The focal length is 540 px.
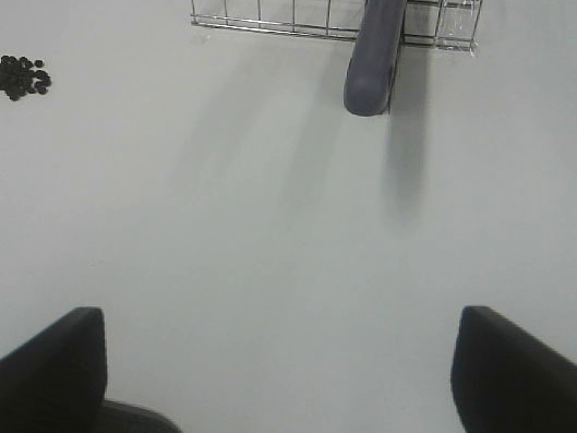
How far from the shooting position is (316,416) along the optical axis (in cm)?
33.4

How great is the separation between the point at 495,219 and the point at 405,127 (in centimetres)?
11.7

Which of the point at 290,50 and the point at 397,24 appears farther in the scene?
the point at 290,50

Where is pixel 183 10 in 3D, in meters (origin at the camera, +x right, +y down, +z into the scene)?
(-0.116, -0.229, 0.602)

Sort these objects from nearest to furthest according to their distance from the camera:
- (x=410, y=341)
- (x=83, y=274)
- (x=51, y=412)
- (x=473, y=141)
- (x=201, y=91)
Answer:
(x=51, y=412)
(x=410, y=341)
(x=83, y=274)
(x=473, y=141)
(x=201, y=91)

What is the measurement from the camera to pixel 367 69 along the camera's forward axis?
32.5cm

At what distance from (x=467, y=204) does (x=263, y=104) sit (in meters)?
0.20

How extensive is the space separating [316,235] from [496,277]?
13.0 cm

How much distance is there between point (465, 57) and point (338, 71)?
12.7cm

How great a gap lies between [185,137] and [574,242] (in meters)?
0.32

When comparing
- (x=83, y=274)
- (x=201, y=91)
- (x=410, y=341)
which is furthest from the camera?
(x=201, y=91)

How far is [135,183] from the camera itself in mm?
449

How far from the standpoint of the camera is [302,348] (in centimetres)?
35.9

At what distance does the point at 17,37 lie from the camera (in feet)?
1.88

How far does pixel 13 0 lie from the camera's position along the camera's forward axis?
0.62 meters

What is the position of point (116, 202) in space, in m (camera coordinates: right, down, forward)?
(-0.138, -0.011, 0.437)

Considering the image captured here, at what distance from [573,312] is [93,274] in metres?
0.33

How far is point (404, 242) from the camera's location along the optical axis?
409 millimetres

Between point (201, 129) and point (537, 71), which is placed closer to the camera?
point (201, 129)

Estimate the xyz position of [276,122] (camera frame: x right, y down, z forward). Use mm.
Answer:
(-11, -85, 490)

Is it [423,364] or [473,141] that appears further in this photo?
[473,141]

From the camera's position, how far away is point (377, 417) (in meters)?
0.33

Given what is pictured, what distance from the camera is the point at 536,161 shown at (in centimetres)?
45.5
